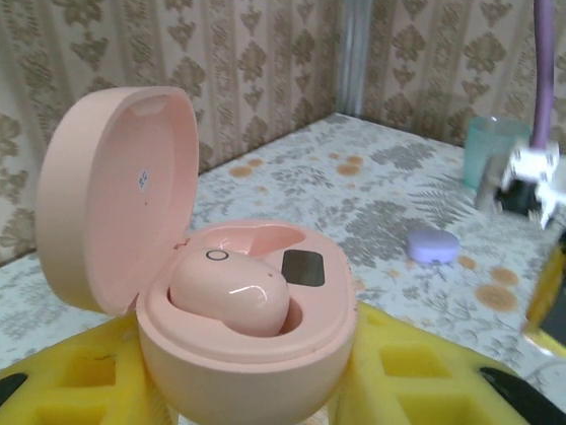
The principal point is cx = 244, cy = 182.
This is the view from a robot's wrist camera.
(1) What translation vector, in cm, points from the camera to the seated earbud? Axes: x right, y down, z forward.
Solution: (-0.2, 1.7, 6.3)
